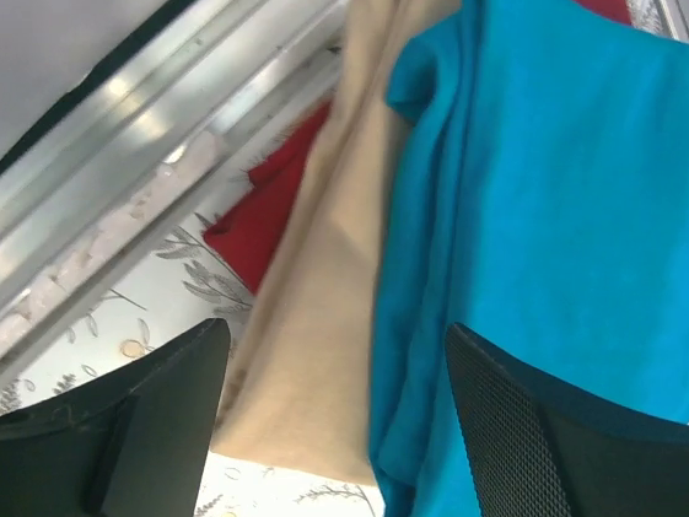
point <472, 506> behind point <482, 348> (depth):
7.0 centimetres
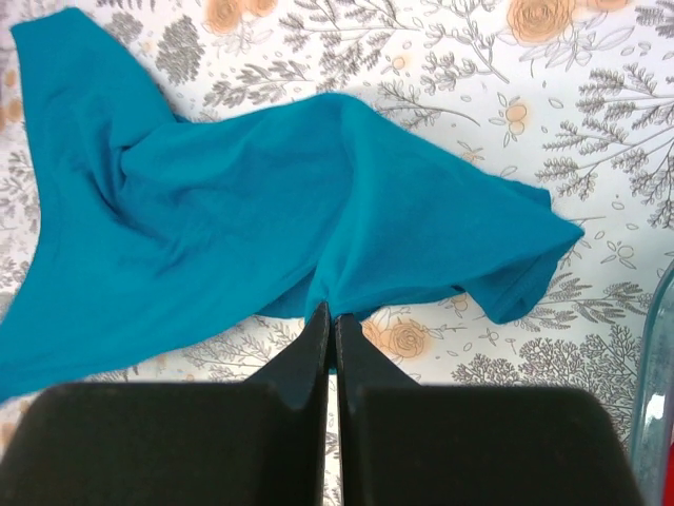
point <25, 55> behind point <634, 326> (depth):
21.3 centimetres
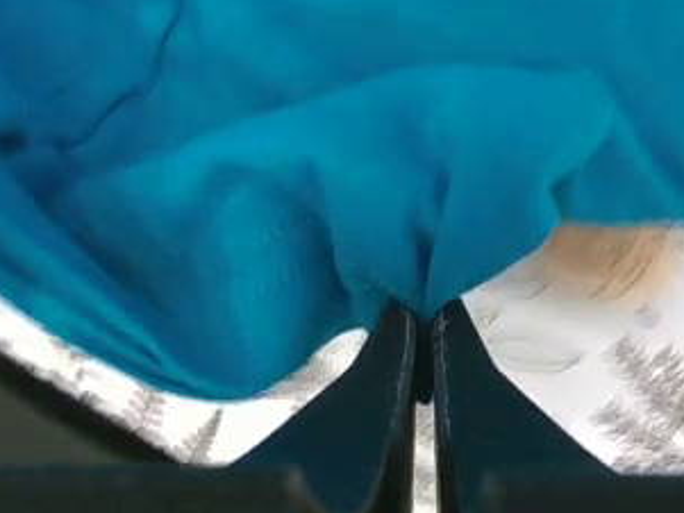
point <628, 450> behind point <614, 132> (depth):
3.4 centimetres
